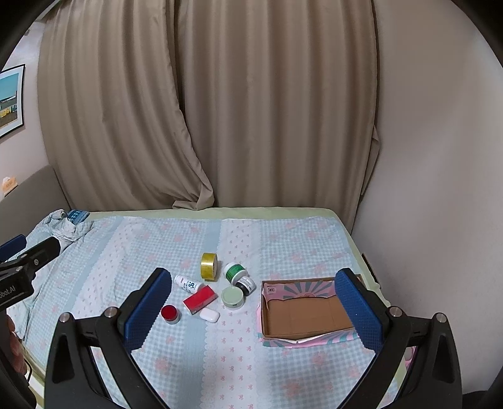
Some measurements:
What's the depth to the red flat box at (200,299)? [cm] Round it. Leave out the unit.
55
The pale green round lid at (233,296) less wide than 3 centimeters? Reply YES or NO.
NO
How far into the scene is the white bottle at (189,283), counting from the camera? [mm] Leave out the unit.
582
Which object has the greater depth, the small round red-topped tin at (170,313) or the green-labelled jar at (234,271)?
green-labelled jar
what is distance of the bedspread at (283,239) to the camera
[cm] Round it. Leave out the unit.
78
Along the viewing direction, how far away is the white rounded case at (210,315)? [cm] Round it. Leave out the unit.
52
